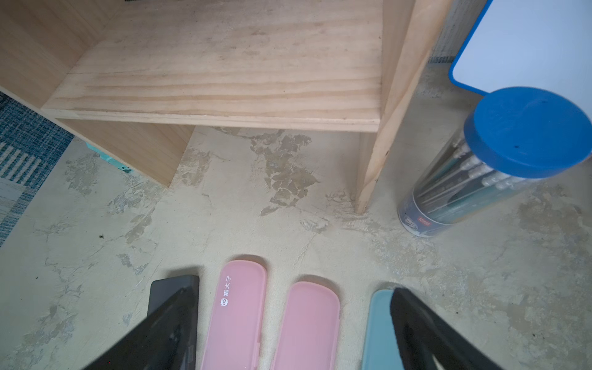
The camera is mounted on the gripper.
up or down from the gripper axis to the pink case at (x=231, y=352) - Down.
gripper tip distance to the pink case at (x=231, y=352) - 26.6 cm.
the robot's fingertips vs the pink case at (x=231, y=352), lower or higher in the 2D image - Higher.
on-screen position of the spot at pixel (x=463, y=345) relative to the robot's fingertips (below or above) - Below.
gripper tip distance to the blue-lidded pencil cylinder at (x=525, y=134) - 18.7 cm.
